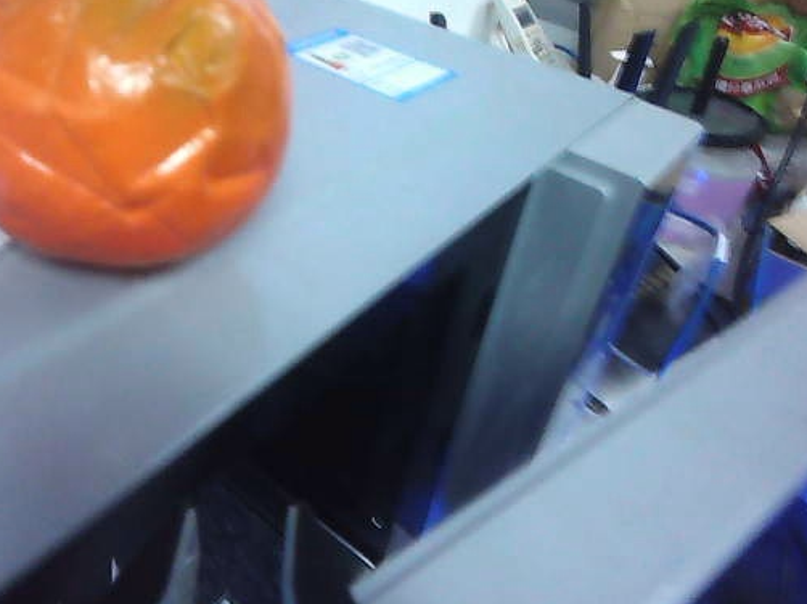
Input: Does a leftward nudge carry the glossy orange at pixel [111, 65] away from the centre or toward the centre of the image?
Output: away from the centre
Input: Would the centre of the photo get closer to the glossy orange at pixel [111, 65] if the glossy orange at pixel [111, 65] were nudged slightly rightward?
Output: yes
